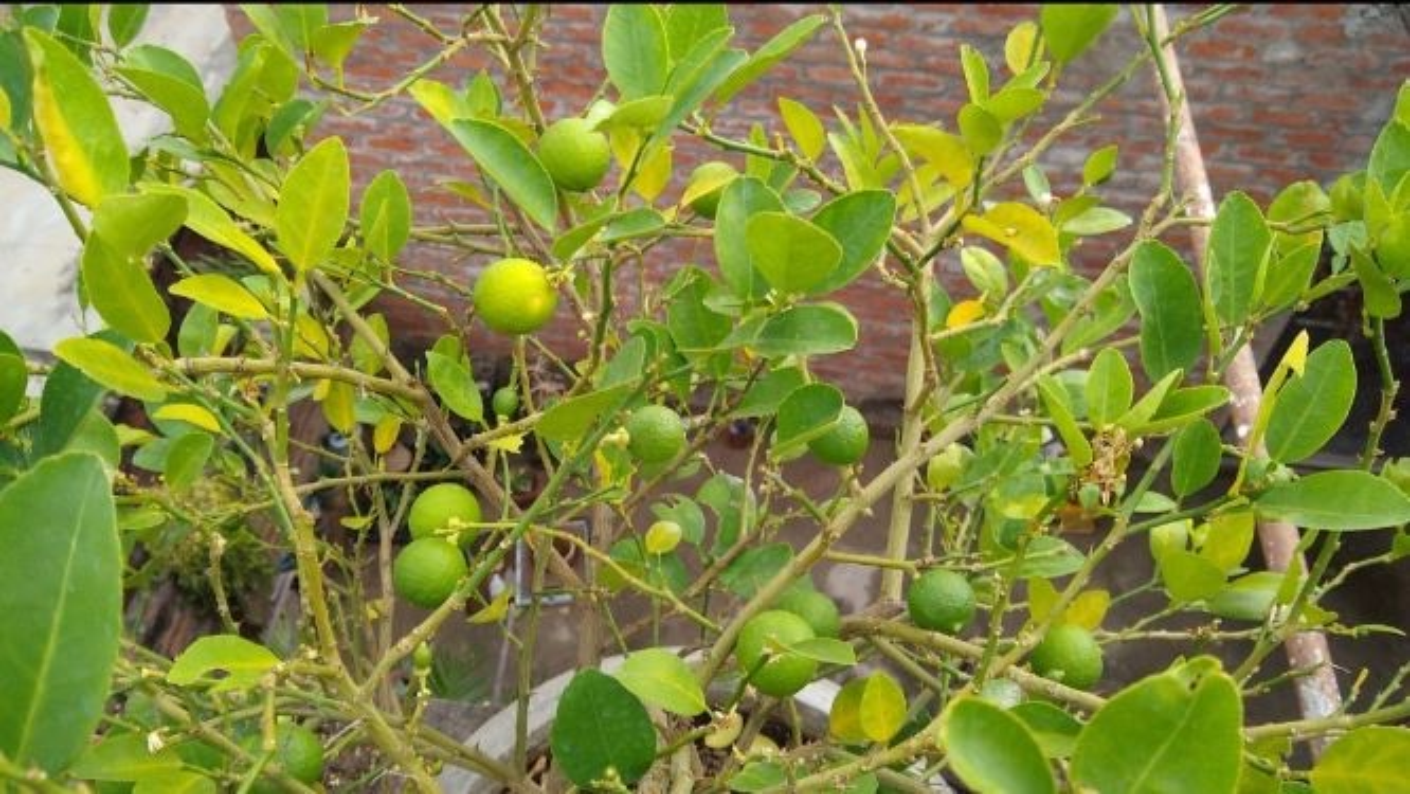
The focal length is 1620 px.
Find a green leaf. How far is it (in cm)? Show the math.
Position in the image: (75, 123)
Edges: (34, 28), (102, 197)
Span in pixels = √((102 − 34)² + (197 − 28)²) = 182 px
Actual span ≈ 6.5 cm
Distance from the camera = focal length × actual span / span in pixels = 1620 × 6.5 / 182 = 57.9 cm
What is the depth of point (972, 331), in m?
0.930
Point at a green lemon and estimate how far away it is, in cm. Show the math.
Position in the image: (780, 663)
Edges: (761, 612), (788, 695)
Span in pixels = √((788 − 761)² + (695 − 612)²) = 87 px
Actual span ≈ 4.0 cm
Distance from the camera = focal length × actual span / span in pixels = 1620 × 4.0 / 87 = 74.5 cm
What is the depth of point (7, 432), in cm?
66.9
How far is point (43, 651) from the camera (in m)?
0.517
